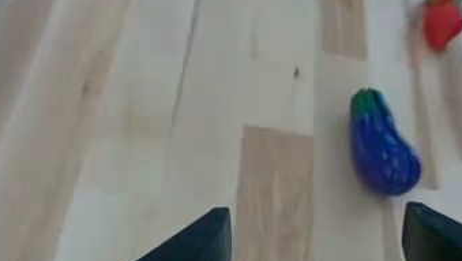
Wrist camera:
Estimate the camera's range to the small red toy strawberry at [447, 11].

344 mm

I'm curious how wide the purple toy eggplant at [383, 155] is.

30 mm

